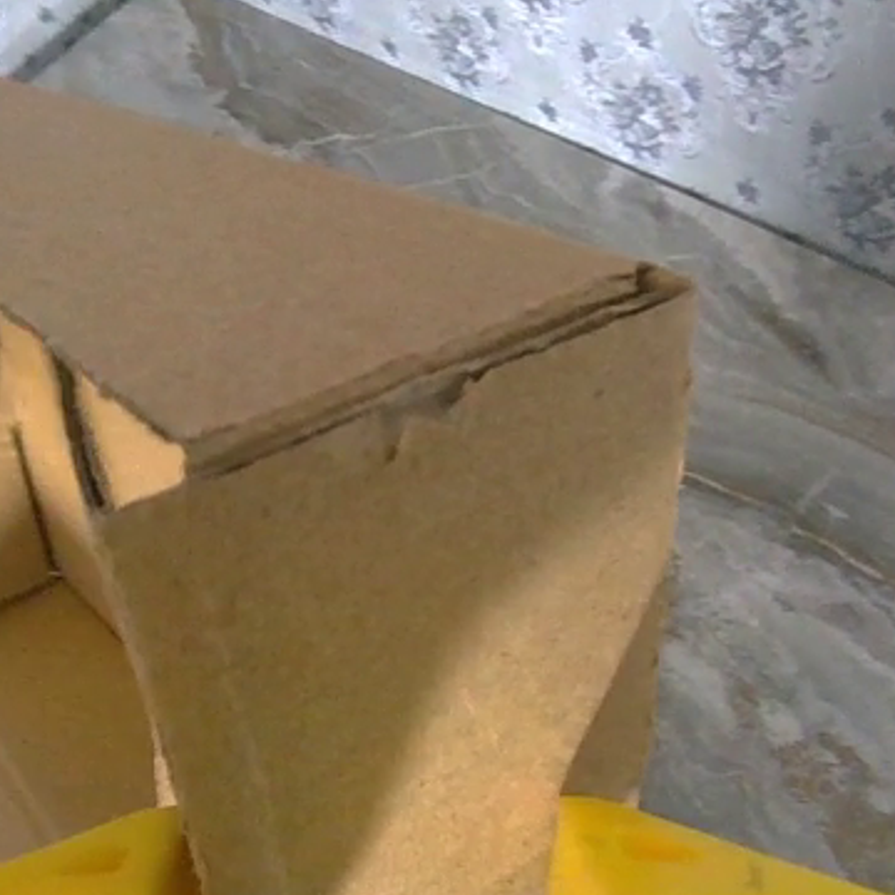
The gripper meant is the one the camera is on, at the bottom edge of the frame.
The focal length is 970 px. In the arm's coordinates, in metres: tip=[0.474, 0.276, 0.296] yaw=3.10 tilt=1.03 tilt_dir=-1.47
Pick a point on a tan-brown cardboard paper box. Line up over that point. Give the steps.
Tan-brown cardboard paper box: at (336, 433)
Where the gripper would land: (374, 853)
Error right in the picture ≈ 0.010 m, after correcting for the viewing angle (in raw pixels, the point is left of the landing spot)
Error up in the picture ≈ 0.012 m
Picture right, in the arm's axes = (cos(yaw), sin(yaw)) = (cos(3.10), sin(3.10)) = (-0.999, 0.042)
Picture up, in the arm's axes = (-sin(yaw), cos(yaw)) = (-0.042, -0.999)
Move = error right · picture right + error up · picture up = 0.010 · (-0.999, 0.042) + 0.012 · (-0.042, -0.999) = (-0.010, -0.012) m
New position = tip + move = (0.474, 0.276) + (-0.010, -0.012) = (0.464, 0.264) m
Length of the move = √((-0.010)² + (-0.012)²) = 0.016 m
Lined up before moving (within 0.02 m)? 0.016 < 0.02, so yes
